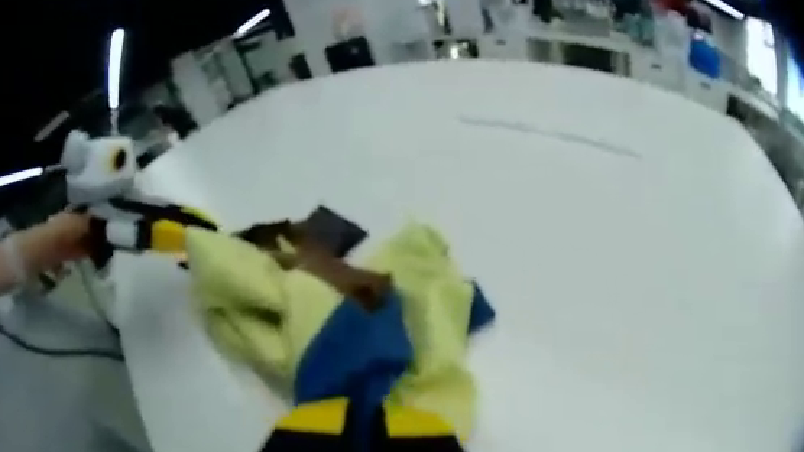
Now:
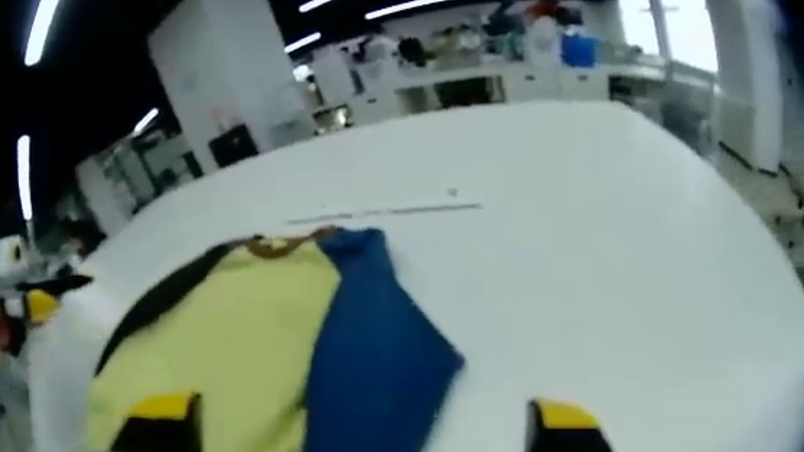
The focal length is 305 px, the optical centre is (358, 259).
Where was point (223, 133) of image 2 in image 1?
[340, 42]
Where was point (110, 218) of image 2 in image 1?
[203, 110]
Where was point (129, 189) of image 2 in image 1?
[226, 86]
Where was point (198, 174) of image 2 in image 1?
[306, 76]
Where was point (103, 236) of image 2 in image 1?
[193, 125]
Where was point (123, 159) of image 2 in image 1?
[223, 57]
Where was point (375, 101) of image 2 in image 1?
[503, 43]
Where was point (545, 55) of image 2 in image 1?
[673, 50]
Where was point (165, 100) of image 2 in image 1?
[279, 3]
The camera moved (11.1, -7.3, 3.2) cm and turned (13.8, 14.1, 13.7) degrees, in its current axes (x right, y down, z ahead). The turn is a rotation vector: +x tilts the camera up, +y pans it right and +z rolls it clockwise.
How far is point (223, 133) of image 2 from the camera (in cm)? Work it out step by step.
In image 1: (340, 42)
Lens distortion: too large to triangulate
Depth ≈ 251.6 cm
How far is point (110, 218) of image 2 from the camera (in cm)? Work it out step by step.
In image 1: (203, 110)
Lens distortion: too large to triangulate
Depth ≈ 442.3 cm
